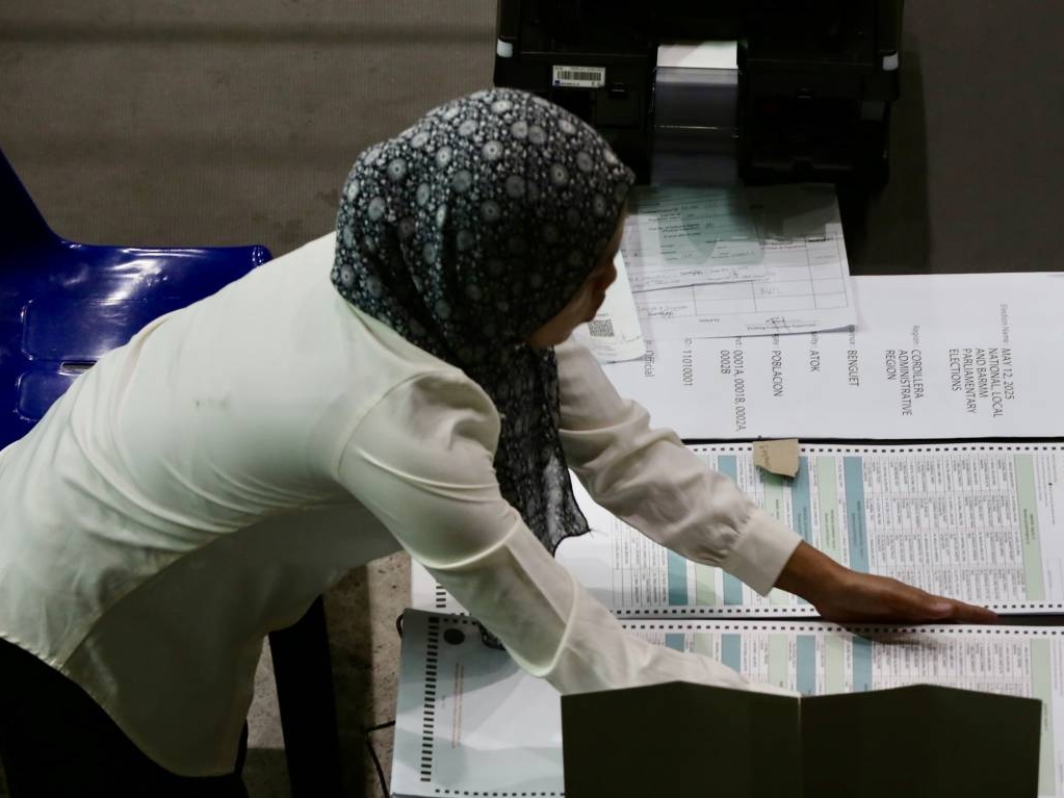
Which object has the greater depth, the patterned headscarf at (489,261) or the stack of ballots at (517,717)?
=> The farther one is the stack of ballots.
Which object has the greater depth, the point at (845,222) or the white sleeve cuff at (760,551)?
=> The farther one is the point at (845,222).
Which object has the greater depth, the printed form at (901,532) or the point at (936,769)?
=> The farther one is the printed form at (901,532).
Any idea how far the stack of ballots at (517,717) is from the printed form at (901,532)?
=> 40 centimeters or so.
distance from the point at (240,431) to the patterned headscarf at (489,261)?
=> About 25 centimeters.
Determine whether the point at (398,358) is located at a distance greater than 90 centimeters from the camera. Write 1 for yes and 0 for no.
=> 1
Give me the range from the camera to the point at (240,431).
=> It's roughly 189 centimeters from the lens.
